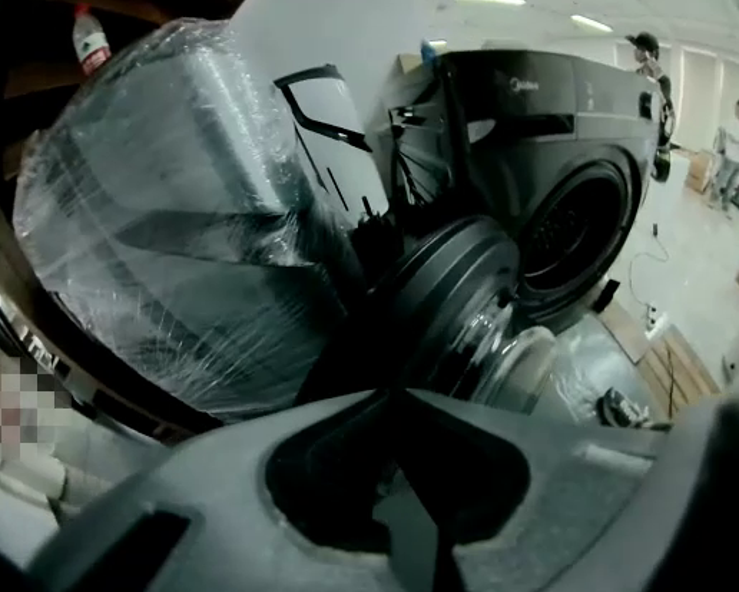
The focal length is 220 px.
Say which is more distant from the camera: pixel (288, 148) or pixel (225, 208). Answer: Pixel (288, 148), I'd say.
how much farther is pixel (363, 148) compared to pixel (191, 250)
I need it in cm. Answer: by 69.4 centimetres
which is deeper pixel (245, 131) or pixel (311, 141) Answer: I think pixel (311, 141).
